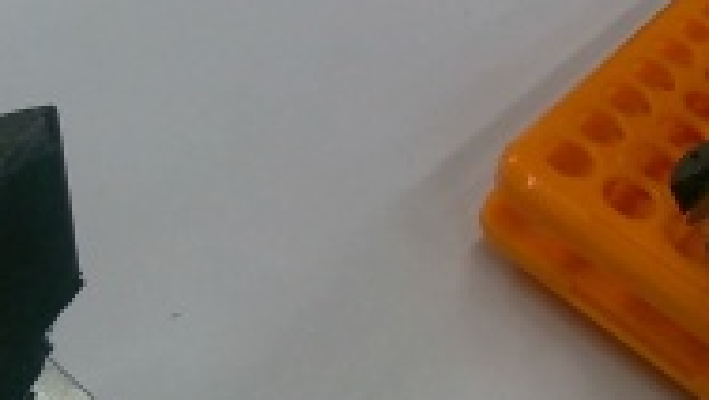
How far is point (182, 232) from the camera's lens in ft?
0.899

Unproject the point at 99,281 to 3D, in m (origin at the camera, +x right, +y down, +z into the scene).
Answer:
(-0.078, 0.024, 0.256)

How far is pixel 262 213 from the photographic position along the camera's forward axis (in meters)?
0.286

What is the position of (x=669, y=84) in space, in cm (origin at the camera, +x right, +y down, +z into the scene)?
(11.9, -4.4, 30.2)

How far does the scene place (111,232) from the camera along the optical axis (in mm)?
269

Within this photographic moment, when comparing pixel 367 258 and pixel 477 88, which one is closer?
pixel 367 258

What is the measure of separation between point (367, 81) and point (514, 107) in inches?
2.53

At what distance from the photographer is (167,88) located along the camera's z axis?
0.318m

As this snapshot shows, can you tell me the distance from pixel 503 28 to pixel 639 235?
174 mm

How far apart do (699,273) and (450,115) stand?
132 millimetres

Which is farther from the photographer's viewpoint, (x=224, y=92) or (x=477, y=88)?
(x=477, y=88)

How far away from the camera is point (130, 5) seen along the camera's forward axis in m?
0.349

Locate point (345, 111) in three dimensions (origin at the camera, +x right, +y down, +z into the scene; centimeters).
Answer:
(-0.4, -3.6, 32.8)

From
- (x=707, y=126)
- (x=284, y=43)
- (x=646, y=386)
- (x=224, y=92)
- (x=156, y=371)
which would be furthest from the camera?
(x=284, y=43)

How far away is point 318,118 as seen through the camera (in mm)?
321

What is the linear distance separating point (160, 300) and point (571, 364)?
0.429 ft

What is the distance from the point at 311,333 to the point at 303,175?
0.067 metres

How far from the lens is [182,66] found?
0.329 m

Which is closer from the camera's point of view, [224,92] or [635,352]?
[635,352]

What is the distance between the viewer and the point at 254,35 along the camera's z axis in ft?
1.147

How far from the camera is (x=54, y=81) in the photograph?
31.1cm

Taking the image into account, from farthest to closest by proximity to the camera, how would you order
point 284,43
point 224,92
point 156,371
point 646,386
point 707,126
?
point 284,43 → point 224,92 → point 707,126 → point 646,386 → point 156,371

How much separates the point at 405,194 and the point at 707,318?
0.114 m
